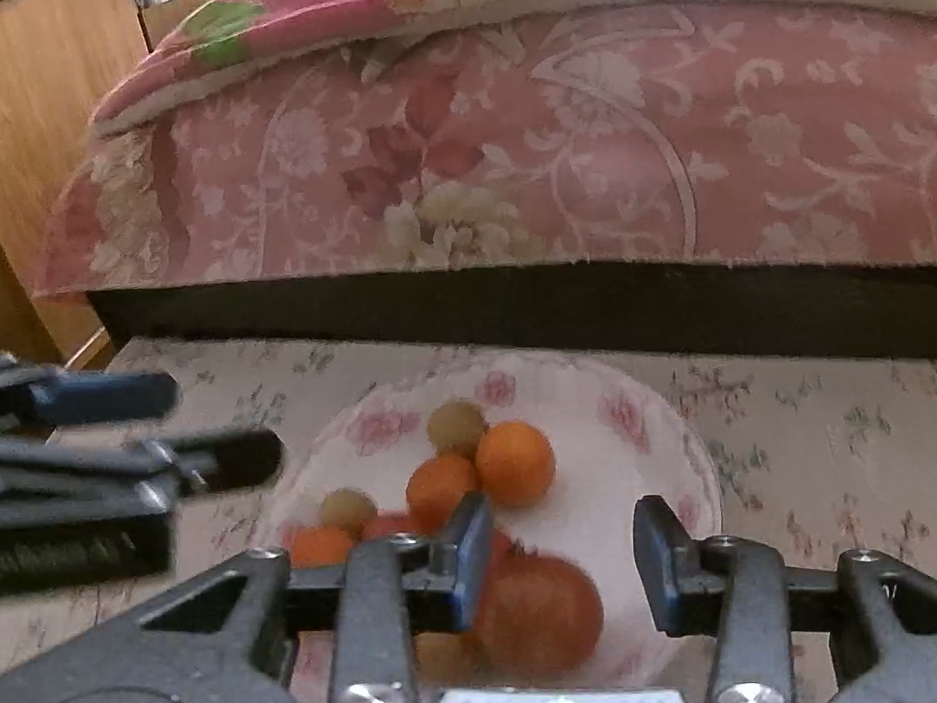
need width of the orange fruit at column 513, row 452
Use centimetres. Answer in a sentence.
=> Width-wise, the orange fruit at column 513, row 452 comes in at 3.1 centimetres.
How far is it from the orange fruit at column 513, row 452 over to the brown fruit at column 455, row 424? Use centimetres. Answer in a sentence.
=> The real-world distance between the orange fruit at column 513, row 452 and the brown fruit at column 455, row 424 is approximately 3.8 centimetres.
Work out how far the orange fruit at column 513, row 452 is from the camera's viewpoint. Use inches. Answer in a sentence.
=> From the lens, the orange fruit at column 513, row 452 is about 9.8 inches away.
